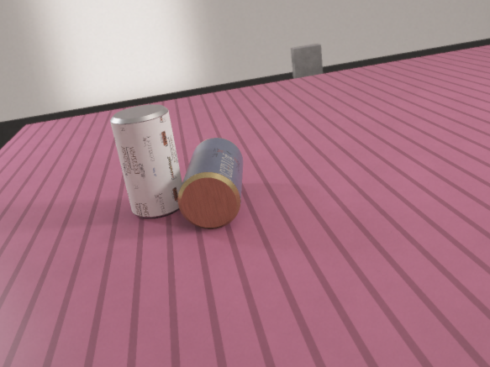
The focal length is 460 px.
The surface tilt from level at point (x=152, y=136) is 90°.
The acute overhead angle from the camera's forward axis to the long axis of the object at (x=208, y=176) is 4°.
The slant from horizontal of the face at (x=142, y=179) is 90°.
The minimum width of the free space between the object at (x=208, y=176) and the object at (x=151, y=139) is 0.3 inches.
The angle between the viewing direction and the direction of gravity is 67°.
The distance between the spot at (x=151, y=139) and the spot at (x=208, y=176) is 3.2 inches.
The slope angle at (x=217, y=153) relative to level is 16°.
